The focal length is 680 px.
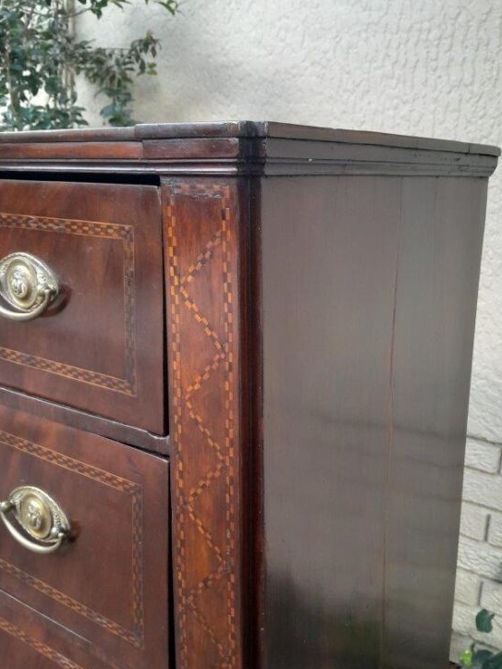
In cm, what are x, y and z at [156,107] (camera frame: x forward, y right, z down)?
(141, -19, -46)

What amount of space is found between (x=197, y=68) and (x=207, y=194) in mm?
962

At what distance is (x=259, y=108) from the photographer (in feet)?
4.07

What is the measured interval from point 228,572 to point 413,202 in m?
0.39

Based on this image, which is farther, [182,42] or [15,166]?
[182,42]

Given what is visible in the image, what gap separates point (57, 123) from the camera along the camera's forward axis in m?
1.30

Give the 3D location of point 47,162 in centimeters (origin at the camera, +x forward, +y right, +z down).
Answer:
(56, -16, -14)

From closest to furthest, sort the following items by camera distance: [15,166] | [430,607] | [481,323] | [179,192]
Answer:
1. [179,192]
2. [15,166]
3. [430,607]
4. [481,323]

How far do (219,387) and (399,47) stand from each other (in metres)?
0.80

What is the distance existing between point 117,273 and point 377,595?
0.46m

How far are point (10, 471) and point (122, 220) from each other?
0.99ft

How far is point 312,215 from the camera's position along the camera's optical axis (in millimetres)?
519

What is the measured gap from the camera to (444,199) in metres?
0.73

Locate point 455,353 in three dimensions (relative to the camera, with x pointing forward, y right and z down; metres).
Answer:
(0.84, 0.25, 0.02)

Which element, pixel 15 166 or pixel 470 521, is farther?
pixel 470 521

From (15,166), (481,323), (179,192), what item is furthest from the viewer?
(481,323)

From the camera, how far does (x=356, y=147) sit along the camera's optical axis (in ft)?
1.79

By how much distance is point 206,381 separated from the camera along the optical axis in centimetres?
49

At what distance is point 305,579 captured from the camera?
587 millimetres

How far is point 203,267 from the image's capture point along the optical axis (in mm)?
470

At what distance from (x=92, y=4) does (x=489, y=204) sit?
81 centimetres

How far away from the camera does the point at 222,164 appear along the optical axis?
0.44 meters

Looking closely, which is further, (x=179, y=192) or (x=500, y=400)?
(x=500, y=400)
